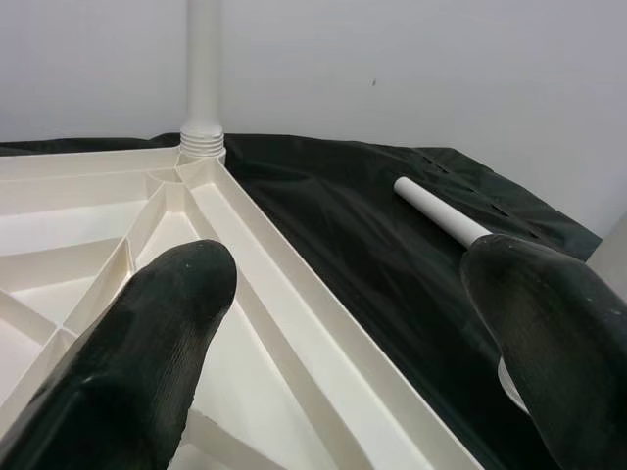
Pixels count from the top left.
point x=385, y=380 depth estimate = 24.4cm
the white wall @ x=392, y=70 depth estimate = 55.8cm
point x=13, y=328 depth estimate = 23.2cm
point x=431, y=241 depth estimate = 42.6cm
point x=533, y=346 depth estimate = 7.4cm
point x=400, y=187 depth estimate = 50.2cm
